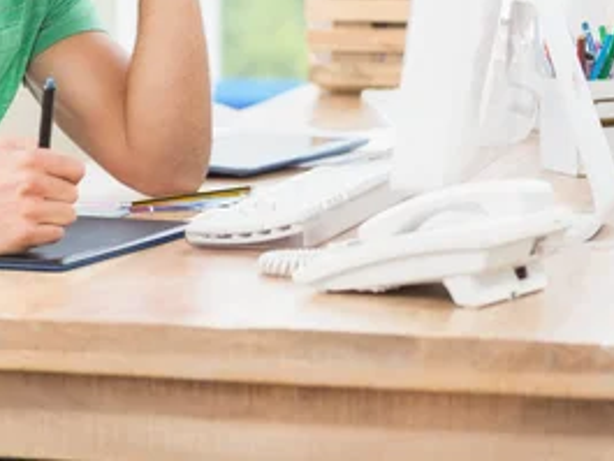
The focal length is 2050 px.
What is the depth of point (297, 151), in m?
2.273
